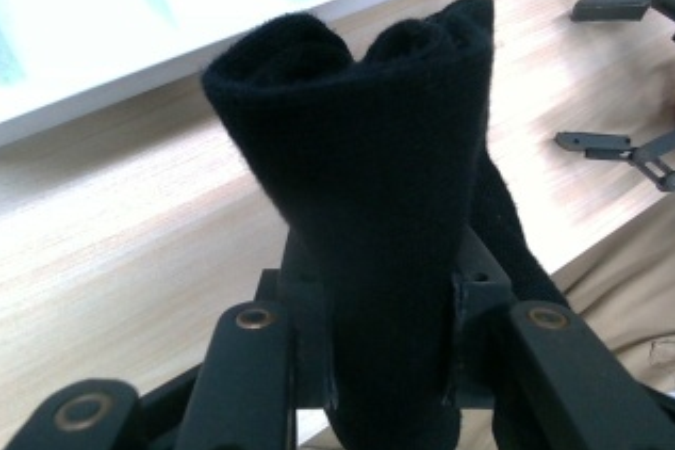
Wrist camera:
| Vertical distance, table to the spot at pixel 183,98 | 0.0 cm |
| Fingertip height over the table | 12.9 cm |
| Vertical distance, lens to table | 23.1 cm |
